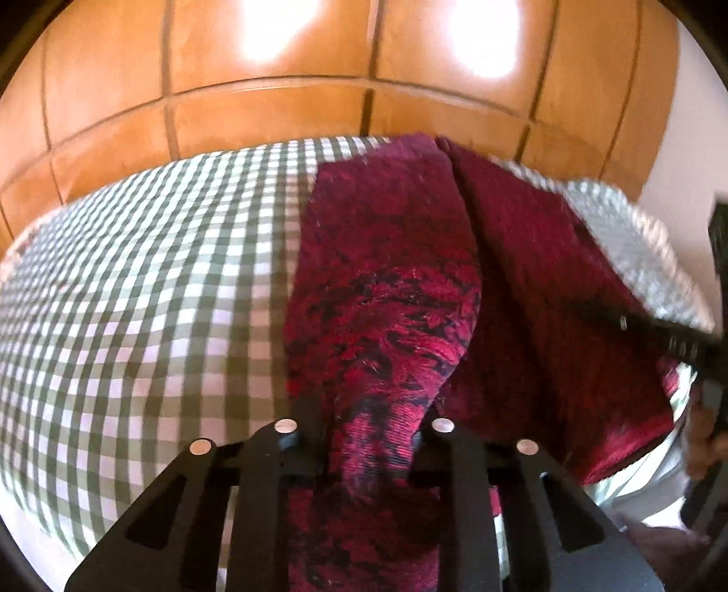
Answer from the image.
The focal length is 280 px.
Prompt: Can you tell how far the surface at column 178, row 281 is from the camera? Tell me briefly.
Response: Roughly 18.4 cm from the viewpoint.

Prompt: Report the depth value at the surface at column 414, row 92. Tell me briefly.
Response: I'd estimate 39.6 cm.

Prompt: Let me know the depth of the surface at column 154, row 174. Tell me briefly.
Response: It's 34.6 cm away.

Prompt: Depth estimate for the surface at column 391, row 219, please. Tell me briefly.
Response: It's about 18.9 cm away.

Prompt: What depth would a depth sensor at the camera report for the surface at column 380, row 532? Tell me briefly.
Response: Close to 6.1 cm.

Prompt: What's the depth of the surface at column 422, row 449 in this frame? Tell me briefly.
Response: 7.5 cm, roughly.

